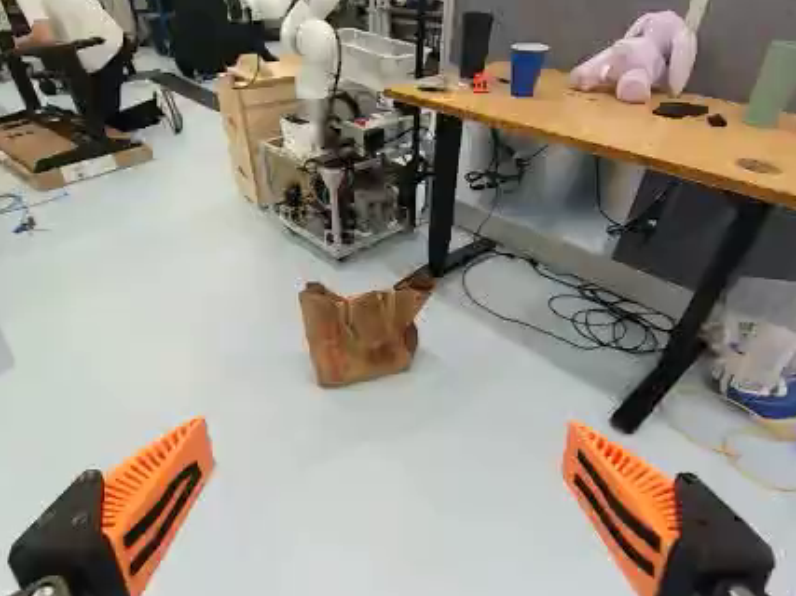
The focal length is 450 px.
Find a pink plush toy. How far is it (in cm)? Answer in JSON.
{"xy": [644, 58], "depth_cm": 113.7}
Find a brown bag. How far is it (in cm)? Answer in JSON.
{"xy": [360, 336], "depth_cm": 124.7}
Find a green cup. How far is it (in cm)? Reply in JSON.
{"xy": [778, 81], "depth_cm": 95.0}
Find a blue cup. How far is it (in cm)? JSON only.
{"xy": [526, 69], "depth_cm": 114.4}
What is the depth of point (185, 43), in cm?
431.3
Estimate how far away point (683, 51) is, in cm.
114.0
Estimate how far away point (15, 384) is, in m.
1.332
